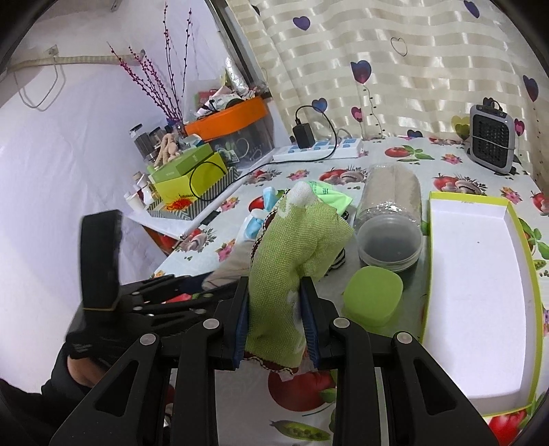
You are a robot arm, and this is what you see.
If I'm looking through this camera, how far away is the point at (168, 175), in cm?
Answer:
It's 58.3 cm away.
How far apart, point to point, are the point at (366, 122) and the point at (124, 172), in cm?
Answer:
Estimated: 111.8 cm.
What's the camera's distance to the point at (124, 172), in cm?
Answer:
I'd estimate 88.4 cm.
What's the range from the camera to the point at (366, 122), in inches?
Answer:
Roughly 20.0 in.
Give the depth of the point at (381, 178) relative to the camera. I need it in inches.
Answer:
That's 10.0 in.
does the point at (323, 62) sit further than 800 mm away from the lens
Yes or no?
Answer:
No
